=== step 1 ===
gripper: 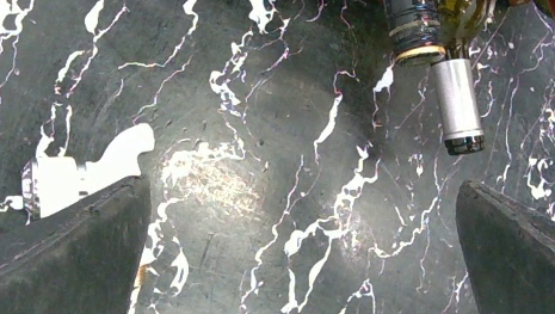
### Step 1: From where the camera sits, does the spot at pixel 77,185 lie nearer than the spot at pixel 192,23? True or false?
true

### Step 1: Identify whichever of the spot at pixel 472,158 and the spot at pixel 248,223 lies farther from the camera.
the spot at pixel 472,158

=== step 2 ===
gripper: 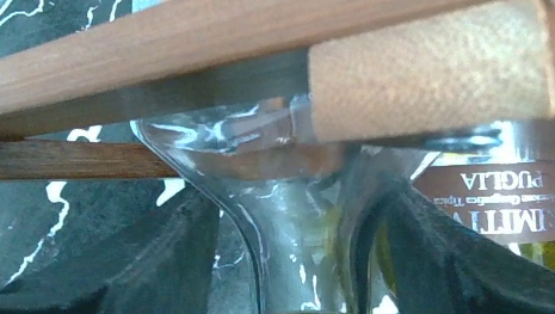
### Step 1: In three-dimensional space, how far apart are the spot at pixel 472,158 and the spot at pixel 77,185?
33.5 cm

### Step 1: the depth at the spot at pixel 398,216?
43.8 cm

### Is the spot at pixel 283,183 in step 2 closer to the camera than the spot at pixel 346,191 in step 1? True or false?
true

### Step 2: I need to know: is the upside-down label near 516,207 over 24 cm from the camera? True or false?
false

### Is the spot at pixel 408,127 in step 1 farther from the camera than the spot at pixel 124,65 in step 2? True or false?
true

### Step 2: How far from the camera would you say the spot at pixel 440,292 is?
8.7 cm

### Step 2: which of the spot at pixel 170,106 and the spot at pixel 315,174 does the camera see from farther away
the spot at pixel 315,174

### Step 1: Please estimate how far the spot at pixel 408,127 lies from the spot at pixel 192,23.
20.5 cm

